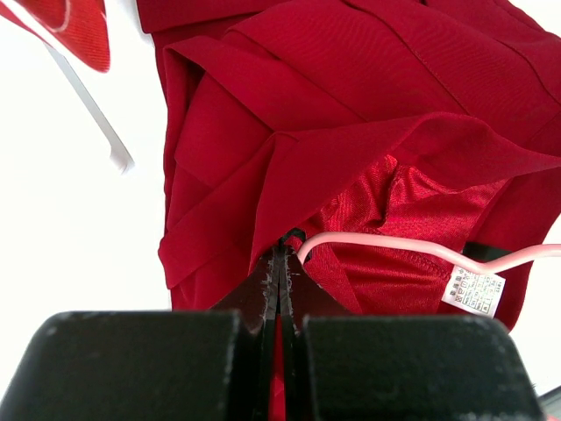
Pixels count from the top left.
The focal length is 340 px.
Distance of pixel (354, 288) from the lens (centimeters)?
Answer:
Approx. 22.9 cm
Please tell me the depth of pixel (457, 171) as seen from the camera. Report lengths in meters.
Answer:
Approx. 0.196 m
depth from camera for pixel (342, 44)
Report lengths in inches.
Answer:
Approx. 8.2 in
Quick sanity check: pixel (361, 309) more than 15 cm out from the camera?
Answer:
Yep
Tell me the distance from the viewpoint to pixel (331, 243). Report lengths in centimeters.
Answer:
Approx. 21.3 cm
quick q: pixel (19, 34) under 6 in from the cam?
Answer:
Nope
